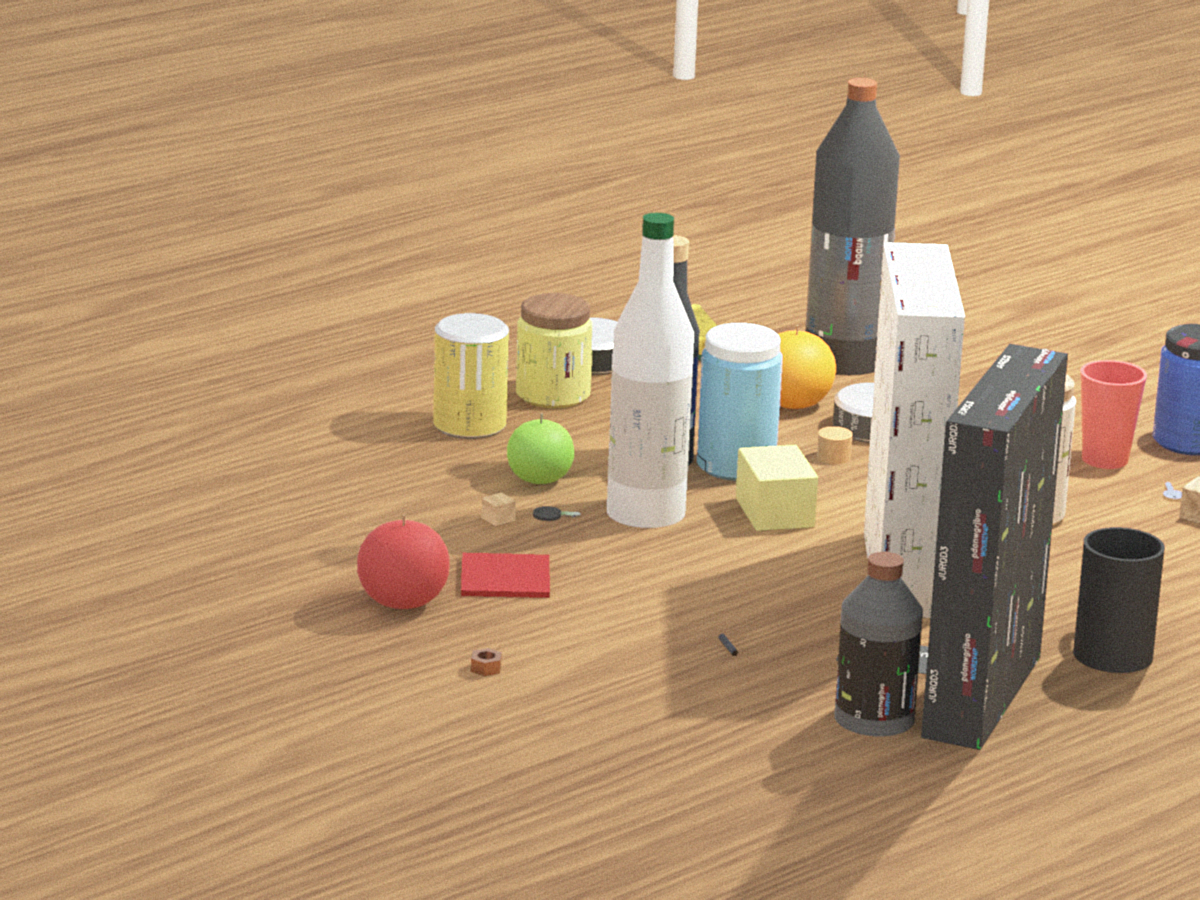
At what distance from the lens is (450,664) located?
316.8cm

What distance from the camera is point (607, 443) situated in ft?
11.923

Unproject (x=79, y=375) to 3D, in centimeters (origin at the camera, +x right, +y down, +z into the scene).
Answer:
(-54.2, -7.8, 375.2)

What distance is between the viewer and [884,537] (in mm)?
3254

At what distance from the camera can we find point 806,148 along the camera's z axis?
177.98 inches

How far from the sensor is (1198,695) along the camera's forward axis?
3.162m

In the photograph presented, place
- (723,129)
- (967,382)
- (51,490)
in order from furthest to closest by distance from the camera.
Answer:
(723,129), (967,382), (51,490)

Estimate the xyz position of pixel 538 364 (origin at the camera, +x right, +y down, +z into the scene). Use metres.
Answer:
(-0.063, -0.088, 3.692)

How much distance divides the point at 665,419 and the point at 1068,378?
1.284 ft

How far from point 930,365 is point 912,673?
11.59 inches

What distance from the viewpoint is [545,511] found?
3467mm

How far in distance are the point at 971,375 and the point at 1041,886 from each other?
3.539 ft

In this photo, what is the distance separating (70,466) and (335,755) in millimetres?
653

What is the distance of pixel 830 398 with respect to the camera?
3764 millimetres

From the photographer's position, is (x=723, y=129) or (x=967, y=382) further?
(x=723, y=129)

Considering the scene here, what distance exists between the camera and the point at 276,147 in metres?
4.454

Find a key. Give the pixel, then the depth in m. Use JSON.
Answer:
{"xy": [552, 513], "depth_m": 3.463}

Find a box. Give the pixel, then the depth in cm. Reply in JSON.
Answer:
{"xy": [912, 407], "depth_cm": 320.4}

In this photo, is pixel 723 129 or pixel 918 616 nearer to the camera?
pixel 918 616
